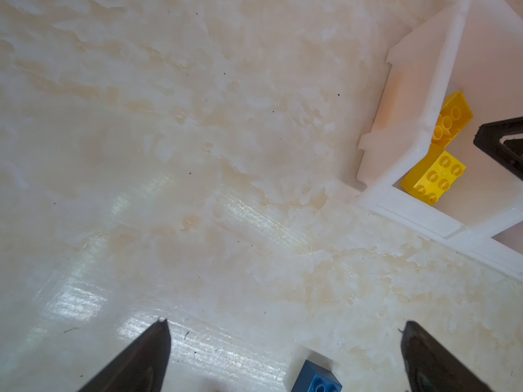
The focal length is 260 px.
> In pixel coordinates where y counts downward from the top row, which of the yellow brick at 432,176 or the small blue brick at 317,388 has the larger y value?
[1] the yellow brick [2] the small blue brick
2
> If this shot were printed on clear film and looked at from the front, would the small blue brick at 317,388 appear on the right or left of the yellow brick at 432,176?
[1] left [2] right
1
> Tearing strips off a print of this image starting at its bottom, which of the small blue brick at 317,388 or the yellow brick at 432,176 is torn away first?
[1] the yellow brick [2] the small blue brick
2
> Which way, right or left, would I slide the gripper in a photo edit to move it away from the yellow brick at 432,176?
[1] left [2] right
1
